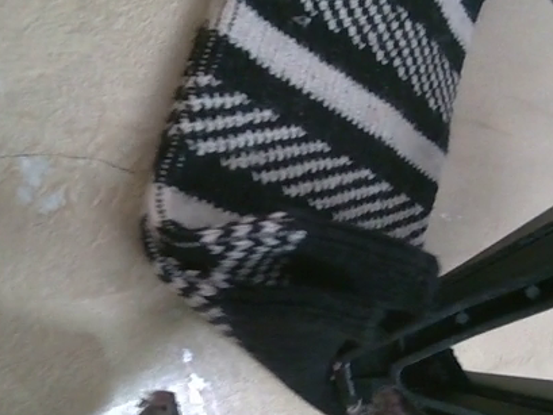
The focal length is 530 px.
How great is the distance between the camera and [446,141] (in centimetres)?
15.5

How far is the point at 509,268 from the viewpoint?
4.44 inches

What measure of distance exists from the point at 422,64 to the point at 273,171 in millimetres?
56

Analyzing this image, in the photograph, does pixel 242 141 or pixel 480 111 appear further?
pixel 480 111

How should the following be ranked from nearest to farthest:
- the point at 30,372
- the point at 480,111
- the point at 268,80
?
the point at 30,372, the point at 268,80, the point at 480,111

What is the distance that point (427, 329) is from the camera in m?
0.119

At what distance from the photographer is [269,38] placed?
115mm

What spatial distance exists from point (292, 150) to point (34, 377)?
0.070 m

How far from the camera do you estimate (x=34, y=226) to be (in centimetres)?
9.4

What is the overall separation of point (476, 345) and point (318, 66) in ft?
0.401

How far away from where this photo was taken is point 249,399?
0.125 m

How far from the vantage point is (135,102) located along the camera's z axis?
106mm

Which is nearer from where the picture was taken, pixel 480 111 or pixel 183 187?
pixel 183 187

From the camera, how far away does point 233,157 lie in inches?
4.35

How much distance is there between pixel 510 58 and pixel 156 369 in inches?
6.55

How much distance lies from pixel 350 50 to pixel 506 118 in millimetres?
95

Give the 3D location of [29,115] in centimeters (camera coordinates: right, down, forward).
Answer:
(-4.4, -1.6, 9.3)

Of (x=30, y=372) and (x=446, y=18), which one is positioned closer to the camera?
(x=30, y=372)

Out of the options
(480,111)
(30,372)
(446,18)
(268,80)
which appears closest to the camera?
(30,372)

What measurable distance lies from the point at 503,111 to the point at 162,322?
148mm

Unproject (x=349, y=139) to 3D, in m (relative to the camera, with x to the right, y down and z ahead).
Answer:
(0.018, -0.016, 0.129)

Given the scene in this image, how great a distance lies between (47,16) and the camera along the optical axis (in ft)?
0.312

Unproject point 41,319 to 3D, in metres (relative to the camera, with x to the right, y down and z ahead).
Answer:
(-0.043, 0.021, 0.095)
